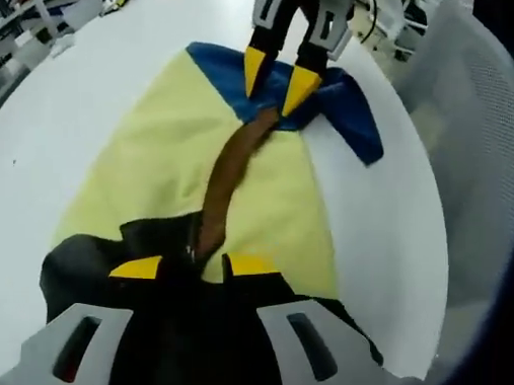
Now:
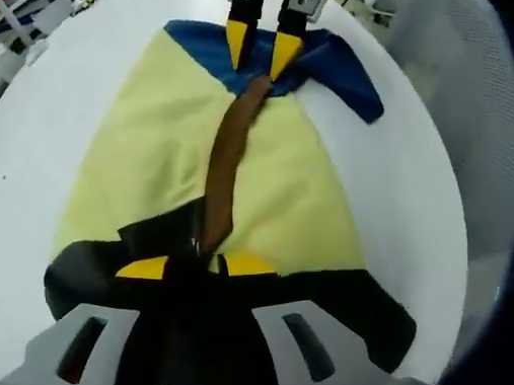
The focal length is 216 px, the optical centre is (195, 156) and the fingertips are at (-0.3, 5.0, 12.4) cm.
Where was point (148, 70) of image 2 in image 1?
[166, 87]
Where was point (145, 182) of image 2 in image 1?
[148, 191]
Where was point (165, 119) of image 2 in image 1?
[175, 134]
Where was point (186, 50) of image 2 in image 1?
[203, 72]
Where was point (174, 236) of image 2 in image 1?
[173, 242]
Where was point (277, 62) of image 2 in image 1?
[291, 96]
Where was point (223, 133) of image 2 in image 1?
[225, 156]
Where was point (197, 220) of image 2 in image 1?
[193, 230]
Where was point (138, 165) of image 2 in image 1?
[144, 174]
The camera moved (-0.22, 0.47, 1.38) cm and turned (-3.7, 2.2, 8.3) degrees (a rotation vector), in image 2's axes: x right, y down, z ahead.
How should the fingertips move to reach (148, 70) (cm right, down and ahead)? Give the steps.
Same point in image 1: (166, 87)
Lens distortion: small
With the camera's turn undone = (166, 87) rotated by (3.7, -2.2, -8.3) degrees = (146, 77)
Disparity in y = 77 - 70 = 7 px, too small to triangulate
Depth ≈ 22.3 cm
Right of the camera ≈ -5.3 cm
Down from the camera ≈ -9.6 cm
From the fingertips = (right, down, depth) - fingertips = (-5.3, -9.6, 22.3) - (-0.3, 5.0, 12.4) = (-5.0, -14.6, 9.9) cm
Between the fingers? no
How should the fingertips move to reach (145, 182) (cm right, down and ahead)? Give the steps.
Same point in image 1: (148, 191)
Lens distortion: small
With the camera's turn undone = (148, 191) rotated by (3.7, -2.2, -8.3) degrees = (144, 184)
Disparity in y = 184 - 182 = 2 px, too small to triangulate
Depth ≈ 15.4 cm
Right of the camera = (x - centre x) * depth / focal length = (145 - 195) * 15.4 / 216 = -3.6 cm
Down from the camera = (y - centre y) * depth / focal length = (182 - 156) * 15.4 / 216 = 1.9 cm
From the fingertips = (right, down, depth) - fingertips = (-3.6, 1.9, 15.4) - (-0.3, 5.0, 12.4) = (-3.3, -3.1, 3.0) cm
Between the fingers? no
